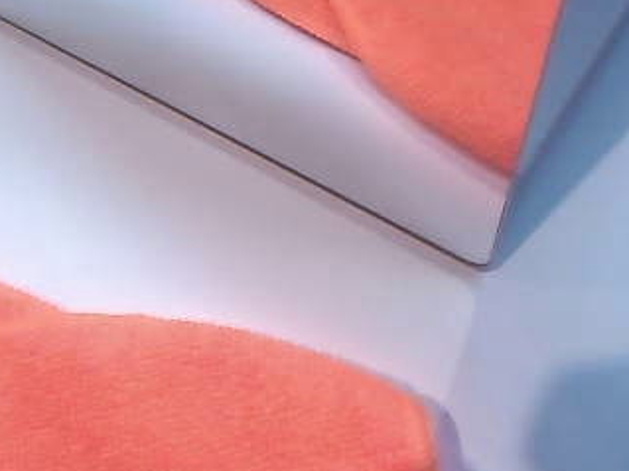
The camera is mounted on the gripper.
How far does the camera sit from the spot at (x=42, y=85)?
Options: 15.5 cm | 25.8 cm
25.8 cm

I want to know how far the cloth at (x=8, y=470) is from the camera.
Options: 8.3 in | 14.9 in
8.3 in

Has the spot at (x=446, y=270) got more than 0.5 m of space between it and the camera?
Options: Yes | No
No

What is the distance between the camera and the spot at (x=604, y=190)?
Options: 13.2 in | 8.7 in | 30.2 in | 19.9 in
8.7 in

